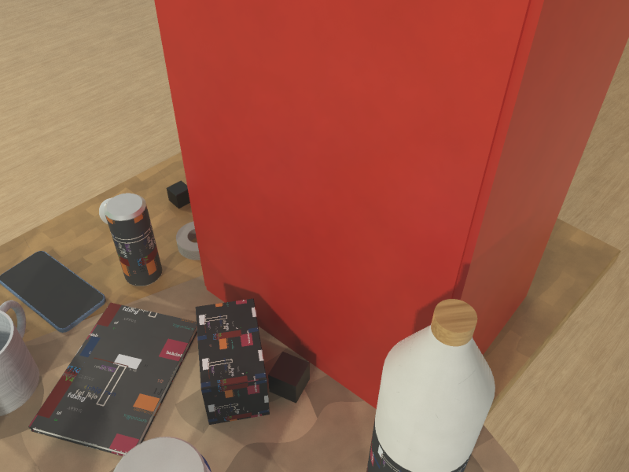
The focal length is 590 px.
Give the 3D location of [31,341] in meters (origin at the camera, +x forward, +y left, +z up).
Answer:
(0.774, 0.368, -0.137)

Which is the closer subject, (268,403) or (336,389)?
(268,403)

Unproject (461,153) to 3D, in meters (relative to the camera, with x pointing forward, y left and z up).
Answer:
(0.422, -0.105, 0.058)

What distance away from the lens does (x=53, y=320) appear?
0.79m

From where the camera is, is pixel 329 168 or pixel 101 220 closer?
pixel 329 168

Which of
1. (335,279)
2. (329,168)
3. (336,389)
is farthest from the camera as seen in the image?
(336,389)

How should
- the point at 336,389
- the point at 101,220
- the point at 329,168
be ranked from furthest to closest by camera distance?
the point at 101,220, the point at 336,389, the point at 329,168

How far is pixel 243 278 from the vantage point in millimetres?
747

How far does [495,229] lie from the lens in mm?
496

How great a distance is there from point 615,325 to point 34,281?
1.61m

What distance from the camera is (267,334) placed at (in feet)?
2.57

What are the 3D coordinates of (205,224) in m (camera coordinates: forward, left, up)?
(0.734, 0.134, 0.014)

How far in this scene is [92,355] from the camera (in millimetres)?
745

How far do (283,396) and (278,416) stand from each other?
0.03m

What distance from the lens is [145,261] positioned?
0.81 metres

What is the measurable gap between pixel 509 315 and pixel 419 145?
1.403 ft

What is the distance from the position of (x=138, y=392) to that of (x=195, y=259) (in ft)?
0.77

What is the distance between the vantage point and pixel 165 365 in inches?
28.95

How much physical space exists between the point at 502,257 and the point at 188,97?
1.155ft

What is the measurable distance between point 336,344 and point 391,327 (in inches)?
4.27

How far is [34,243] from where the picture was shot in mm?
904

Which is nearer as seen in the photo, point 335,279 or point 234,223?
point 335,279

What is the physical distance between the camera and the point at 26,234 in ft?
3.01
